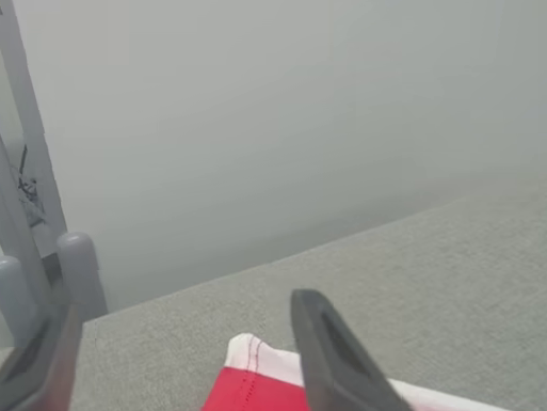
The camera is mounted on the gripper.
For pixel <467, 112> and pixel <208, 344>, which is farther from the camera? Pixel <467, 112>
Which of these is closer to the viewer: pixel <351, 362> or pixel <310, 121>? Pixel <351, 362>
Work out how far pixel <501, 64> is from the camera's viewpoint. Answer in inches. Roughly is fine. 28 in
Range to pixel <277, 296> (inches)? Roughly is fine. 13 in
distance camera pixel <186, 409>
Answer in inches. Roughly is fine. 10 in
